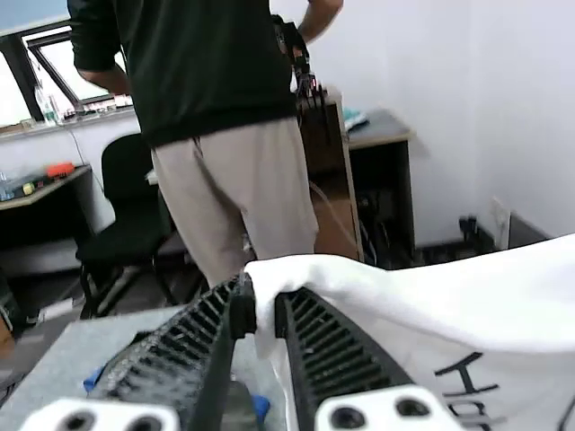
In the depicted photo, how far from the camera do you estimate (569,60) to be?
108.8 centimetres

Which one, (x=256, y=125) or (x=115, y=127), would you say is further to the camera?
(x=115, y=127)

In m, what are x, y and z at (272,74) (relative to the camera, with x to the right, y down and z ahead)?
(-0.006, -0.259, 0.777)

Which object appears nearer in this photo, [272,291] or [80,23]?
[272,291]

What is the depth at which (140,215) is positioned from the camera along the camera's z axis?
7.235 feet

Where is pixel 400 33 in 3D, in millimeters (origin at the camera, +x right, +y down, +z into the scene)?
(500, -713, 1648)

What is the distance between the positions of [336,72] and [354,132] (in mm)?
309

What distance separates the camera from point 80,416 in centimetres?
7.2

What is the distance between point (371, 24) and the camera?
1.678 m

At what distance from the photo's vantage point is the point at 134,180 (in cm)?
223.9

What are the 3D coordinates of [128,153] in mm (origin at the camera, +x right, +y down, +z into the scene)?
(-788, -311, 2189)

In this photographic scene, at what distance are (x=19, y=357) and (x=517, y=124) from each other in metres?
2.284

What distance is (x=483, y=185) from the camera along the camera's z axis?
5.872ft

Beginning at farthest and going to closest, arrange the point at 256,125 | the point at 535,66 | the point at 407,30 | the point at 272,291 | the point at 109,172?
the point at 109,172
the point at 407,30
the point at 535,66
the point at 256,125
the point at 272,291

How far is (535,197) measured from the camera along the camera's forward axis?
142.4cm

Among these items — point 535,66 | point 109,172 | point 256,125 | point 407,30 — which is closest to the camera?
point 256,125

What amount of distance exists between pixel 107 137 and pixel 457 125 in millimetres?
1782

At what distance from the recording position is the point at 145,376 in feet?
0.279

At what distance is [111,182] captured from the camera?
88.80 inches

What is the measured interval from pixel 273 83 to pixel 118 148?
5.373 ft

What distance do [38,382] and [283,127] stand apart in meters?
0.616

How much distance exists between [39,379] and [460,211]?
1.736m

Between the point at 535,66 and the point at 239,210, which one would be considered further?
the point at 535,66
